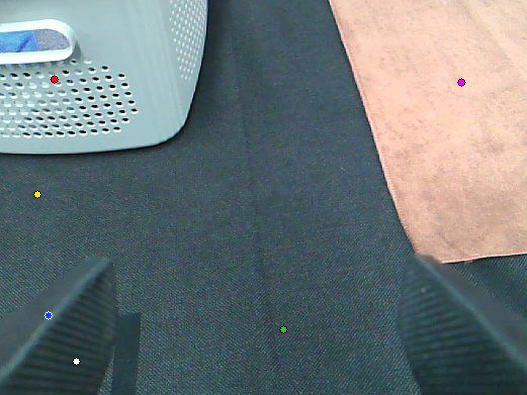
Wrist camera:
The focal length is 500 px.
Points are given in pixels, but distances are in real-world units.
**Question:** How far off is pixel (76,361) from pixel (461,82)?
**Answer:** 495 millimeters or so.

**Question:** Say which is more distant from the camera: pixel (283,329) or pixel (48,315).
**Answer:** I'd go with pixel (283,329).

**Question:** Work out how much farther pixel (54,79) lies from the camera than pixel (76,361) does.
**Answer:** Approximately 290 millimeters.

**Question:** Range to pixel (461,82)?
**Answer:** 507 millimeters or so.

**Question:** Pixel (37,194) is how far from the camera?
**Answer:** 449 millimeters, roughly.

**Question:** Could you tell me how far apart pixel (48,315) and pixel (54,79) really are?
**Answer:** ~345 millimeters

